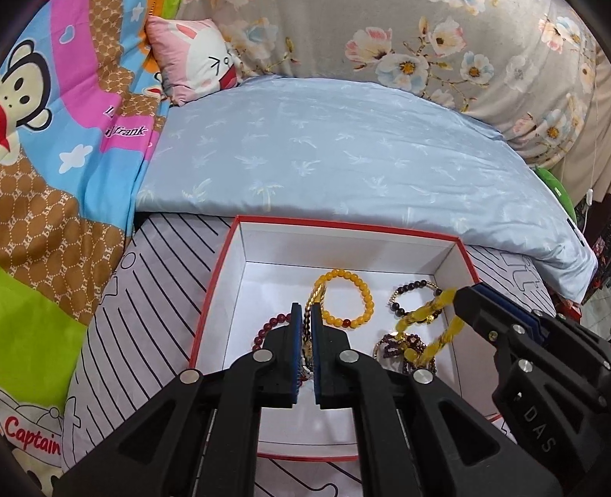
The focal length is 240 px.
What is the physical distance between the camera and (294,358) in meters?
0.08

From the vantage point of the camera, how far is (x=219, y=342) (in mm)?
171

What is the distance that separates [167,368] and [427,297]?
26.8 centimetres

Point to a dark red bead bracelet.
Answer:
(266, 329)

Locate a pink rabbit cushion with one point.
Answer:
(197, 54)

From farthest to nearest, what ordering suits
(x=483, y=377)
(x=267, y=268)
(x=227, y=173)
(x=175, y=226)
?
1. (x=227, y=173)
2. (x=175, y=226)
3. (x=267, y=268)
4. (x=483, y=377)

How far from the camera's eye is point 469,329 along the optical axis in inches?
6.92

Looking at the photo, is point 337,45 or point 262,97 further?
point 337,45

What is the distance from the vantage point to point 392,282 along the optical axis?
245 mm

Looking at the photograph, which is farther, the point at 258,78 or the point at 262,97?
the point at 258,78

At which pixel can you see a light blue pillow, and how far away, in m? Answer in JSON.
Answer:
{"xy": [343, 150], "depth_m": 0.372}

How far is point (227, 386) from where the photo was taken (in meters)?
0.06

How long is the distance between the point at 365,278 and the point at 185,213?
0.795ft

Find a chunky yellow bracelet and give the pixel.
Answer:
(423,313)

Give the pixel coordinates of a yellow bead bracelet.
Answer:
[362,288]

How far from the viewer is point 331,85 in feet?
2.38

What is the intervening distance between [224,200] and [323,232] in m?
0.13

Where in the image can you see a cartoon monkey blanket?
[54, 132]

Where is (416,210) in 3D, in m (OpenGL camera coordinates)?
(0.144, 0.049, -0.281)

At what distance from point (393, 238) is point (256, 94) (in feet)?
2.11

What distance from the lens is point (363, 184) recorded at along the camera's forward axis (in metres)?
0.31

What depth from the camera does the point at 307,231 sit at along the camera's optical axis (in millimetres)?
216

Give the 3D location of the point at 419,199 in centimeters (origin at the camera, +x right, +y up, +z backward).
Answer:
(16.0, 6.8, -30.2)
